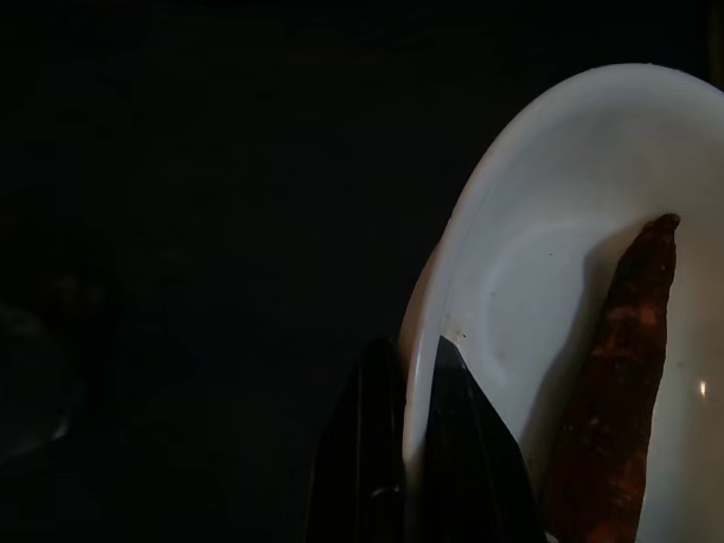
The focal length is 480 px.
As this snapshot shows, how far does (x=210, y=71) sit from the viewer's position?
408 mm

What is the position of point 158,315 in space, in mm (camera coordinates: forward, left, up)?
(401, 171, -37)

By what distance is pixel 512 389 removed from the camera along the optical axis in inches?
4.97

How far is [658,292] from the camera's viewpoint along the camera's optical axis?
0.426 ft

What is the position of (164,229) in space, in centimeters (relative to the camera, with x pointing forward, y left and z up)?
(40.3, 16.7, 3.6)

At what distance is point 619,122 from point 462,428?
0.082m

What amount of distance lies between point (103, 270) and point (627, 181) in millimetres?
390

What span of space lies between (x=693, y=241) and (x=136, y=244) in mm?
386

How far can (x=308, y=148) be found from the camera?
1.416 feet

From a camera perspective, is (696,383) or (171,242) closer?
(696,383)

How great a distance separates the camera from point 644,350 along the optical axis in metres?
0.124

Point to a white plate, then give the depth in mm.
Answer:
[538, 274], 128 mm

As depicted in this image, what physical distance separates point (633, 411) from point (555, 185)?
60mm

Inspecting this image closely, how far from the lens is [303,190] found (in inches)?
16.99

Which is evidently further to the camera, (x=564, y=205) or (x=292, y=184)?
(x=292, y=184)

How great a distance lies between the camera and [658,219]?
136 millimetres

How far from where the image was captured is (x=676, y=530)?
14.1 cm

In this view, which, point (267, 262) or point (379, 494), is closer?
point (379, 494)
